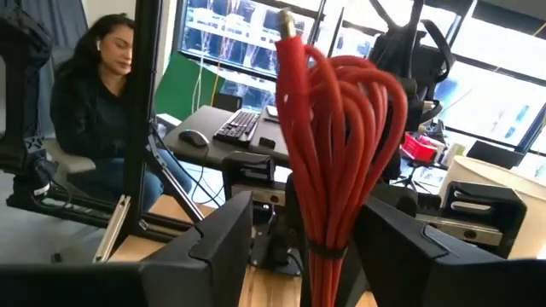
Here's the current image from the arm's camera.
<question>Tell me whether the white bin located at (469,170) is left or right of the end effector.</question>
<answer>right</answer>
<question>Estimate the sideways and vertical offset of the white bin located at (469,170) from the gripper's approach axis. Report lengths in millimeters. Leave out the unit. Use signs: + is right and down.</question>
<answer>(279, 113)</answer>
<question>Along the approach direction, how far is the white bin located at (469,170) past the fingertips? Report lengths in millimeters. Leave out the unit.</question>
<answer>285</answer>
